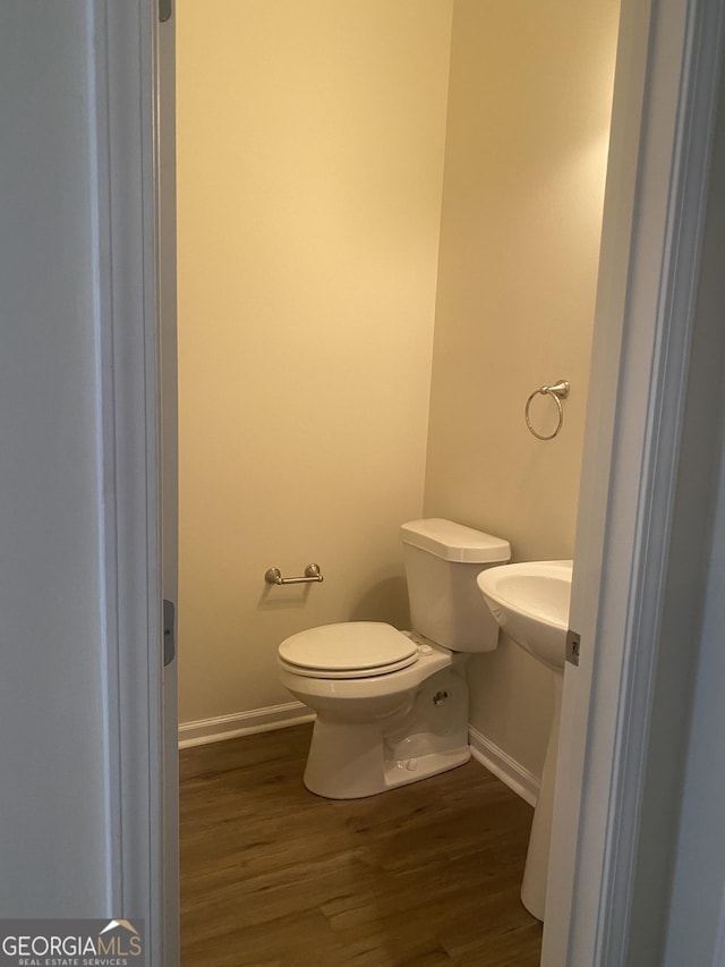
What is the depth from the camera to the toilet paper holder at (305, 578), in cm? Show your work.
Edge pixels: (264, 578), (322, 572)
Actual size across the view ≈ 21.4 cm
Size in the image = √((322 − 264)² + (578 − 572)²) = 58 px
Focal length ≈ 700 px
Distance = focal length × actual size ÷ size in the image = 700 × 21.4 ÷ 58 = 258.3 cm
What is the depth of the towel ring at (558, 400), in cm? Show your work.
Edge pixels: (559, 380), (546, 442)
Actual size across the view ≈ 18.3 cm
Size in the image = √((559 − 546)² + (442 − 380)²) = 63 px
Distance = focal length × actual size ÷ size in the image = 700 × 18.3 ÷ 63 = 203.3 cm
